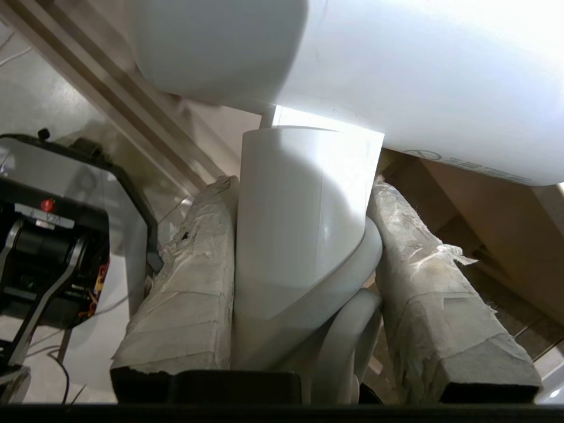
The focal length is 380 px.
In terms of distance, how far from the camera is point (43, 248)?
0.779m

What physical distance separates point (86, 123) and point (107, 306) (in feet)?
1.532

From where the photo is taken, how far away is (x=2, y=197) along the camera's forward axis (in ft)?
2.372

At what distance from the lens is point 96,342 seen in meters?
0.861

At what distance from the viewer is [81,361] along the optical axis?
86.9 centimetres

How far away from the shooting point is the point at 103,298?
2.718 ft

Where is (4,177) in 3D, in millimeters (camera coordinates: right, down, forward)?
(-542, -67, 717)

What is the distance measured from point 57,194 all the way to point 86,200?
0.055 m

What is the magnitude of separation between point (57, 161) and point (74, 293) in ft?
0.982

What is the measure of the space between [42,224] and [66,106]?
1.154ft

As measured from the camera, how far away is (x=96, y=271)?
0.823 meters

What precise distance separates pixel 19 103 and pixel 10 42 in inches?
5.56

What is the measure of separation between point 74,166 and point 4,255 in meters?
0.246

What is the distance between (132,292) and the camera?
0.845m

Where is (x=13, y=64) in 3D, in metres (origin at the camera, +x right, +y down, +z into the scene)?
(-0.654, -0.359, 0.897)

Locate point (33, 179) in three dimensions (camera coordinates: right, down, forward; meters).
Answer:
(-0.493, -0.063, 0.731)

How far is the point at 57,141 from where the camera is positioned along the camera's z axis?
0.951 m

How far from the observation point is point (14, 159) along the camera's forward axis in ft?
2.344
